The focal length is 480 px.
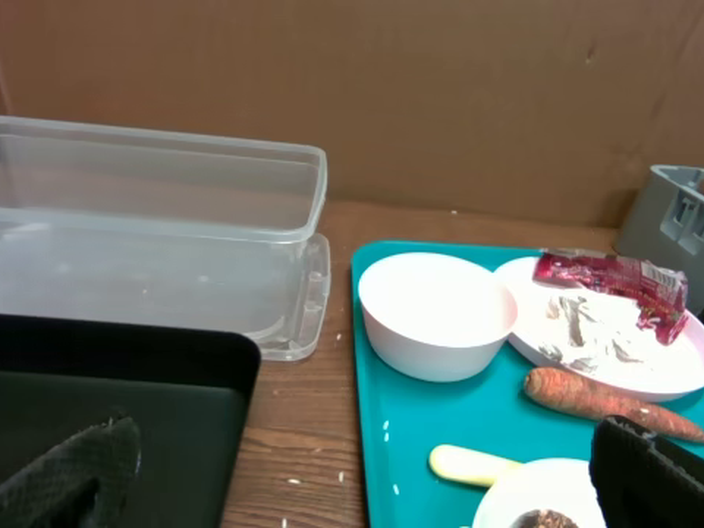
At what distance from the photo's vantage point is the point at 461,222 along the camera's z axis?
1.945ft

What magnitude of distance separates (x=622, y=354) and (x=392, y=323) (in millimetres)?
192

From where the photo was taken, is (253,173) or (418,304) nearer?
(418,304)

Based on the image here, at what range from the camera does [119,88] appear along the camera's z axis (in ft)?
1.881

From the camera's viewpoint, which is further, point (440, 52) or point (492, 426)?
point (440, 52)

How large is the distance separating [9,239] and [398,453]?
0.286 metres

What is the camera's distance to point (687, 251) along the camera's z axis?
457mm

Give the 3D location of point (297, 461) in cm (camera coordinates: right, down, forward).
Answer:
(-3.2, 11.6, 28.0)

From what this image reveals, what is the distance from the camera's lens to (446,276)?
391mm

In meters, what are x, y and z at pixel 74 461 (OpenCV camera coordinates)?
(-0.044, 0.031, 0.077)

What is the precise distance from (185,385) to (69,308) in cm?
11.0

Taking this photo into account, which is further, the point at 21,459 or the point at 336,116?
the point at 336,116

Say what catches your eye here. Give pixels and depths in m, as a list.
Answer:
- brown cardboard wall (483, 88): 0.541 m
- bowl (437, 311): 0.393 m

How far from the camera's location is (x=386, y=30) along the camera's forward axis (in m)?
0.516

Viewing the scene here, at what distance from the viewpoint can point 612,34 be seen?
1.649 feet

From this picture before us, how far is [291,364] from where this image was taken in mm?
348

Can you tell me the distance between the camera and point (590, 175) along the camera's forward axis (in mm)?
586

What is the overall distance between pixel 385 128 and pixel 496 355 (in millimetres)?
318
